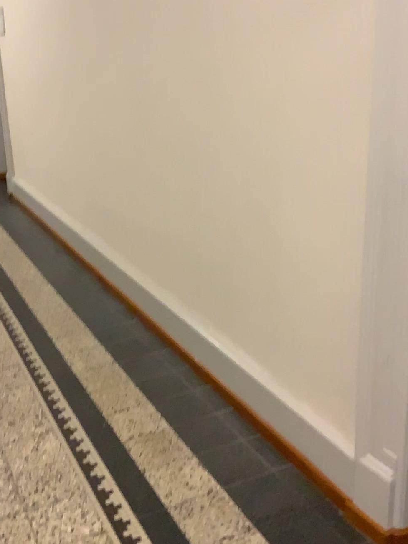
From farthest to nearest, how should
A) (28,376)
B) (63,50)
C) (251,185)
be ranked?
(63,50) > (28,376) > (251,185)

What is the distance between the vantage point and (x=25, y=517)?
2093 millimetres

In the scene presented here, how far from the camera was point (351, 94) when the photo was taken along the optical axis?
1.82 m

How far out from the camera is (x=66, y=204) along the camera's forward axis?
15.6ft

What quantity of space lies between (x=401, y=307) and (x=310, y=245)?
16.0 inches

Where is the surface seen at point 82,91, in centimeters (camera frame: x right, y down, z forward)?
(-75, -111, 399)

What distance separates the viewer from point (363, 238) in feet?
5.82

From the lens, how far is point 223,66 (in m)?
2.41

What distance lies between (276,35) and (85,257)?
2.66m

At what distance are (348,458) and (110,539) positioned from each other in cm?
75

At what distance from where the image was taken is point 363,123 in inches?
67.8

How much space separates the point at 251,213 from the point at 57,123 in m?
2.64

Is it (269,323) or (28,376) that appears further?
(28,376)

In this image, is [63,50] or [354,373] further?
[63,50]

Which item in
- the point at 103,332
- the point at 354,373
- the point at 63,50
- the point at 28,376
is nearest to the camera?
the point at 354,373

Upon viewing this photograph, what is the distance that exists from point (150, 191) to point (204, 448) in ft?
4.38

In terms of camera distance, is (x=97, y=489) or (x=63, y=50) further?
(x=63, y=50)

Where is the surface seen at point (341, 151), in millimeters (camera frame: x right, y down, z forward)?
(390, -342, 1883)

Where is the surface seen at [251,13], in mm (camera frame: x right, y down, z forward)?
(158, -861, 2179)

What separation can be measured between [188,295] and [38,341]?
0.83 metres

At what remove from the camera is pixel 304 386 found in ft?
7.44

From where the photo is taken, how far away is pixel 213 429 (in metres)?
2.55

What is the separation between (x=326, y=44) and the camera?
1866 millimetres
